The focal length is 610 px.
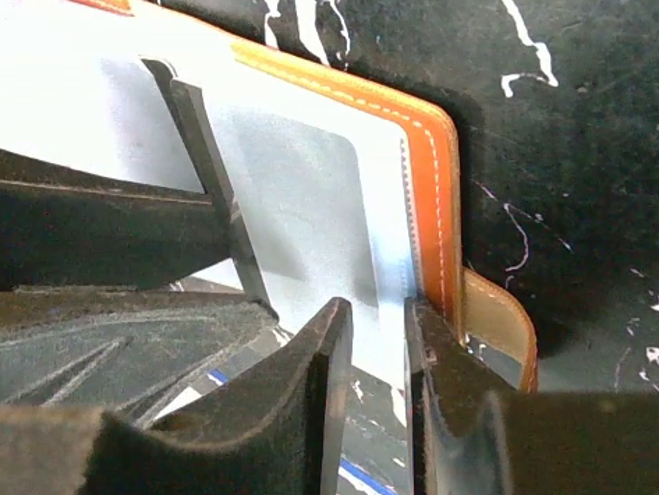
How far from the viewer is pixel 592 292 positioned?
0.108m

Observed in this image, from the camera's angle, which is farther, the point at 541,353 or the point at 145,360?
the point at 145,360

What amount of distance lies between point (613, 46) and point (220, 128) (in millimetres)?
105

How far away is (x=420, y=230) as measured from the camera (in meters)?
0.127

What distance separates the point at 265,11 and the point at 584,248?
0.080 metres

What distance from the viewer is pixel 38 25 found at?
199 millimetres

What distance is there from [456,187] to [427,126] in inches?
0.55

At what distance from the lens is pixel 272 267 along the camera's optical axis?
7.34 inches

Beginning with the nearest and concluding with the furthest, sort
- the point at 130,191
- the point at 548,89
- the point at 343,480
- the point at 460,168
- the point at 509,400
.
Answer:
the point at 509,400
the point at 548,89
the point at 460,168
the point at 130,191
the point at 343,480

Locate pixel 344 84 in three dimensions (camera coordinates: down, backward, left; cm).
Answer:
(-3.2, -11.9, -0.3)

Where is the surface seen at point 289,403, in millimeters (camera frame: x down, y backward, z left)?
(22, -87, 5)

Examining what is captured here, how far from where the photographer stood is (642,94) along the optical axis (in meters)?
0.078

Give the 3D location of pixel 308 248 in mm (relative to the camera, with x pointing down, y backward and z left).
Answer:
(0, -165, 5)

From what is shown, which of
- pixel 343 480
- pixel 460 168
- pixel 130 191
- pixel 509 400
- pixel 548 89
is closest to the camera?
pixel 509 400

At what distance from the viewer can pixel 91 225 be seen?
0.172 meters

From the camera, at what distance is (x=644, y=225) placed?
0.299ft

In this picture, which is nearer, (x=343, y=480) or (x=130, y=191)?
(x=130, y=191)

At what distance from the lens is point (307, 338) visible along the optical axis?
0.115 metres

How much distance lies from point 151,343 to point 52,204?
47 mm

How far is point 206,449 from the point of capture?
0.178 ft

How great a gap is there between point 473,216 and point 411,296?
33 millimetres
